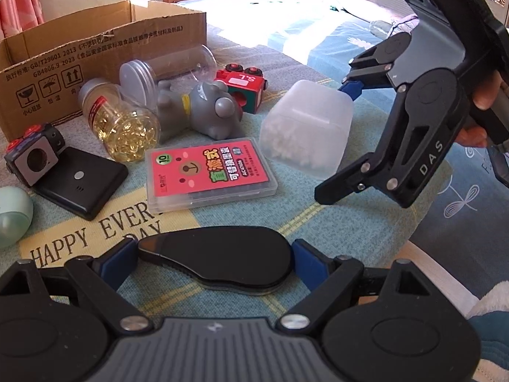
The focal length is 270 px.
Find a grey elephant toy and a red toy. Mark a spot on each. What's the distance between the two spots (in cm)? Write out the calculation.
Grey elephant toy: at (208, 111), depth ≈ 20.6 cm
Red toy: at (247, 84), depth ≈ 24.8 cm
Gap across the image ≈ 5.1 cm
Depth gap = 24.8 - 20.6 = 4.2 cm
Total distance = √(gap across the image² + depth gap²) = √(5.1² + 4.2²) = 6.6 cm
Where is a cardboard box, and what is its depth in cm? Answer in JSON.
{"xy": [33, 79], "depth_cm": 20.0}
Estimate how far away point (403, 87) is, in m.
0.143
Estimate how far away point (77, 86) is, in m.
0.236
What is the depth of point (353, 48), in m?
0.779
